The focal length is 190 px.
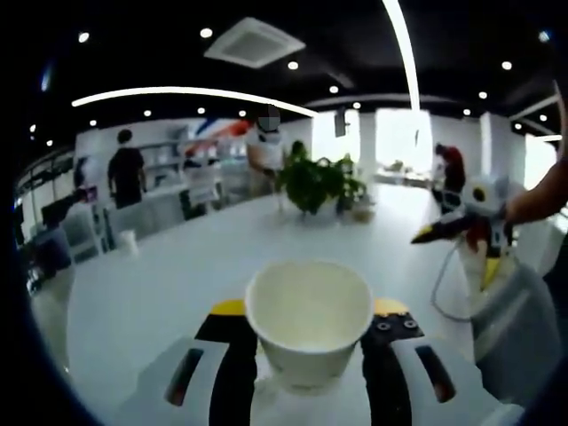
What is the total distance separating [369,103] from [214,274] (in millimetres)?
5652

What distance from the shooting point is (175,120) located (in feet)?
11.93

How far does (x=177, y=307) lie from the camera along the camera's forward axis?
0.33 meters

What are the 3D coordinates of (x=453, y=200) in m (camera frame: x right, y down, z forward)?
(1.992, -0.237, 1.901)

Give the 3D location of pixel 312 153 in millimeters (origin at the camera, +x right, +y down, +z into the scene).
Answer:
(350, -2084, 5827)

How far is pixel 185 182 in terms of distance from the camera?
249.2 centimetres

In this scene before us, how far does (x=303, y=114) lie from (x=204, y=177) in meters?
4.14

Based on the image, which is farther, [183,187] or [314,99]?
[314,99]

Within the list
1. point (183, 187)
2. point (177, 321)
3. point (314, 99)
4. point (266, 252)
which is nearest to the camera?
point (177, 321)

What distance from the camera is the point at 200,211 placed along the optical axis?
2635 mm

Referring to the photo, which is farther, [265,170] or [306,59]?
[306,59]

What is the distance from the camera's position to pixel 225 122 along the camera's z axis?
4.89 meters

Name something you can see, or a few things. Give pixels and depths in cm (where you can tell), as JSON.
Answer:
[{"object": "potted plant", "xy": [315, 182], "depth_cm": 70.1}, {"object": "white table", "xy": [177, 284], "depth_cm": 40.9}, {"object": "white paper cup", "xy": [309, 319]}]

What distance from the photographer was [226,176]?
2827 mm

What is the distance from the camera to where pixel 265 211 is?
3.407 feet

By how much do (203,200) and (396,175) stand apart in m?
3.20

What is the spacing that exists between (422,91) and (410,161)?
1.92 metres

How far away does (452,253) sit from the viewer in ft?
1.62
